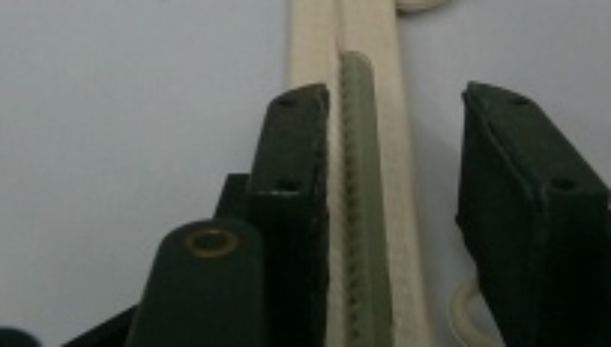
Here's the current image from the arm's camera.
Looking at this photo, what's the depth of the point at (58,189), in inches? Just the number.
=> 5.0
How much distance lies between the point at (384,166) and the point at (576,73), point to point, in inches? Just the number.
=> 2.0
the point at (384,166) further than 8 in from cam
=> No
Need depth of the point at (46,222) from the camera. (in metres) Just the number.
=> 0.125
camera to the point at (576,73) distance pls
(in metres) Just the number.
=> 0.123
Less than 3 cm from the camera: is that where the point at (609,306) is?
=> No
